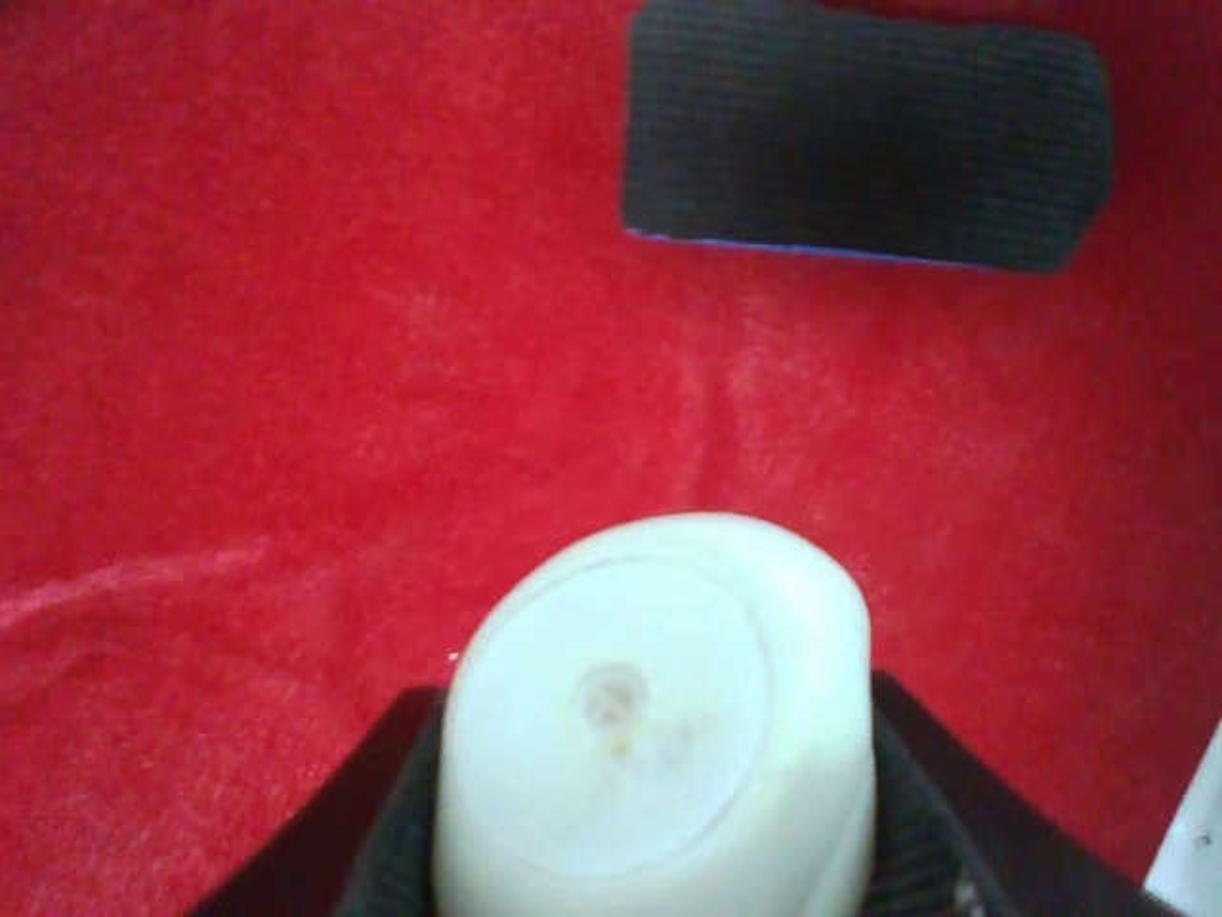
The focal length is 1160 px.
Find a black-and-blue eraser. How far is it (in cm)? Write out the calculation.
Pixel: (871, 134)
Opposite edges: (628, 110), (1113, 154)
Size in the image = √((1113 - 628)² + (154 - 110)²) = 487 px
True size ≈ 12.0 cm
Distance from the camera = focal length · true size / size in the image = 1160 · 12.0 / 487 = 28.6 cm
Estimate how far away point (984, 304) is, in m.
0.30
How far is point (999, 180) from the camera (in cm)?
27.7
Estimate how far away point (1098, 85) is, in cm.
28.6
